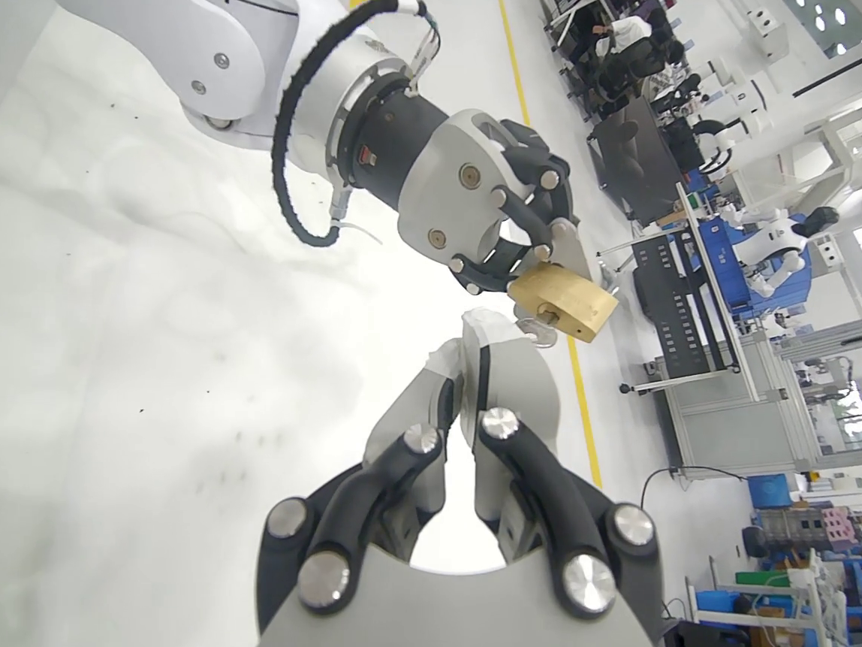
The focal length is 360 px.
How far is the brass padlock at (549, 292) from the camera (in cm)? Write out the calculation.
True size ≈ 4.8 cm
Edges: (520, 276), (604, 322)
Apparent size = √((604 − 520)² + (322 − 276)²) = 96 px
Depth = focal length × true size / apparent size = 360 × 4.8 / 96 = 18.0 cm
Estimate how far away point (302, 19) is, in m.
0.153
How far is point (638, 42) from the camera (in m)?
3.694
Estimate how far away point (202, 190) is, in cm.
30.1
